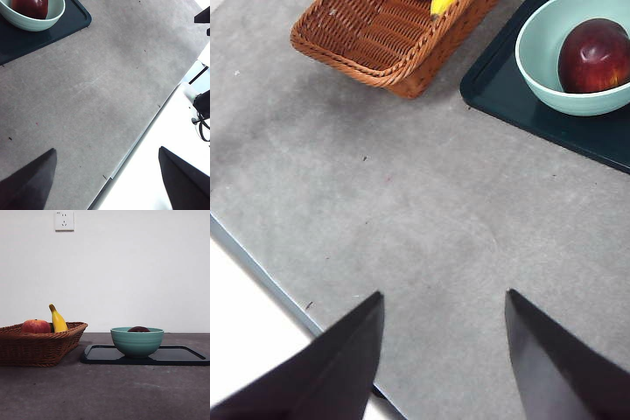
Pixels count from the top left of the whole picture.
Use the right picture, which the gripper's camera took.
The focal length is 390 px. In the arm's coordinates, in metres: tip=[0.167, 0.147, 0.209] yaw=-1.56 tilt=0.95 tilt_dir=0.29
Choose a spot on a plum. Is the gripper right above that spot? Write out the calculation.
Plum: at (597, 55)
Going straight down, the gripper lands at: (540, 379)
Error right in the image ≈ 0.079 m
Error up in the image ≈ 0.219 m
Image right, in the arm's axes = (cos(yaw), sin(yaw)) = (cos(-1.56), sin(-1.56)) = (0.011, -1.000)
Image up, in the arm's axes = (-sin(yaw), cos(yaw)) = (1.000, 0.011)
Move = error right · image right + error up · image up = 0.079 · (0.011, -1.000) + 0.219 · (1.000, 0.011) = (0.220, -0.077) m
New position = tip + move = (0.167, 0.147) + (0.220, -0.077) = (0.387, 0.070) m
Distance to move = √(0.220² + (-0.077)²) = 0.233 m
Lined up (within 0.02 m)? 0.233 ≥ 0.02, so no
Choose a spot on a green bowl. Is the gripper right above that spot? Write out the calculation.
Green bowl: at (540, 53)
Going straight down, the gripper lands at: (540, 379)
Error right in the image ≈ 0.039 m
Error up in the image ≈ 0.266 m
Image right, in the arm's axes = (cos(yaw), sin(yaw)) = (cos(-1.56), sin(-1.56)) = (0.011, -1.000)
Image up, in the arm's axes = (-sin(yaw), cos(yaw)) = (1.000, 0.011)
Move = error right · image right + error up · image up = 0.039 · (0.011, -1.000) + 0.266 · (1.000, 0.011) = (0.266, -0.036) m
New position = tip + move = (0.167, 0.147) + (0.266, -0.036) = (0.433, 0.111) m
Distance to move = √(0.266² + (-0.036)²) = 0.268 m
Lined up (within 0.02 m)? 0.268 ≥ 0.02, so no
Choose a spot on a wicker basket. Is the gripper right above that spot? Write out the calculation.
Wicker basket: at (388, 40)
Going straight down, the gripper lands at: (540, 379)
Error right in the image ≈ -0.130 m
Error up in the image ≈ 0.378 m
Image right, in the arm's axes = (cos(yaw), sin(yaw)) = (cos(-1.56), sin(-1.56)) = (0.011, -1.000)
Image up, in the arm's axes = (-sin(yaw), cos(yaw)) = (1.000, 0.011)
Move = error right · image right + error up · image up = -0.130 · (0.011, -1.000) + 0.378 · (1.000, 0.011) = (0.377, 0.134) m
New position = tip + move = (0.167, 0.147) + (0.377, 0.134) = (0.544, 0.281) m
Distance to move = √(0.377² + 0.134²) = 0.400 m
Lined up (within 0.02 m)? 0.400 ≥ 0.02, so no
